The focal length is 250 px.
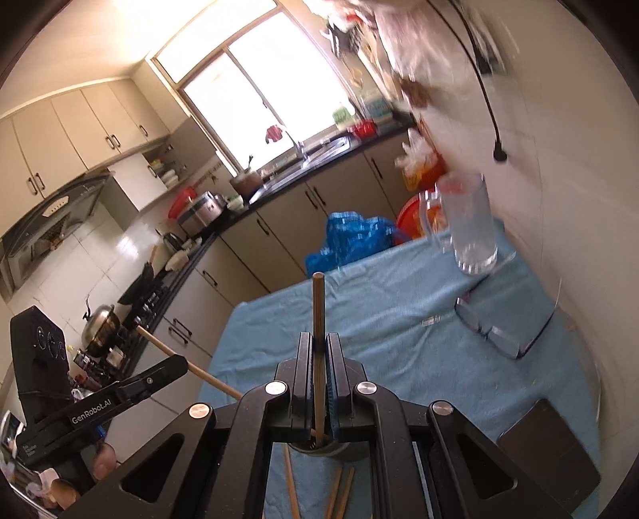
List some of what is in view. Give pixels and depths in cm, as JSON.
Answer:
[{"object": "round metal holder", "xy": [323, 451], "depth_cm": 19.6}]

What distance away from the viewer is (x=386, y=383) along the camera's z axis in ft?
1.001

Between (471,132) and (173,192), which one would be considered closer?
(471,132)

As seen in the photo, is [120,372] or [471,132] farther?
[120,372]

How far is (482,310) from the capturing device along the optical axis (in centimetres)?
29.2

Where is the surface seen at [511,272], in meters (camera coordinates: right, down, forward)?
(0.312, -0.006, 0.297)

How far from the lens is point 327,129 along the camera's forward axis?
160.6cm

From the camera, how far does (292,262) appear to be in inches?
66.55

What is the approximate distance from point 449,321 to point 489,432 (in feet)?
0.578

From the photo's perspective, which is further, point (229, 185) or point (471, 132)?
point (229, 185)

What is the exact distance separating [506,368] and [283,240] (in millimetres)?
1477

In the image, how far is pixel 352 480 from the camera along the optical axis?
221mm

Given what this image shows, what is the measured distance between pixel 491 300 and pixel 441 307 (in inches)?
3.22

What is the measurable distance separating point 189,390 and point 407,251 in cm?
114.7

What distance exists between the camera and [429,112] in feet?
2.400

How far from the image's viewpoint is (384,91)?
1.146m

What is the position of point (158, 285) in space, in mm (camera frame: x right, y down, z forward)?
(-962, 58, 1285)

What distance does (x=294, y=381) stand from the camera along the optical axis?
3.35 inches
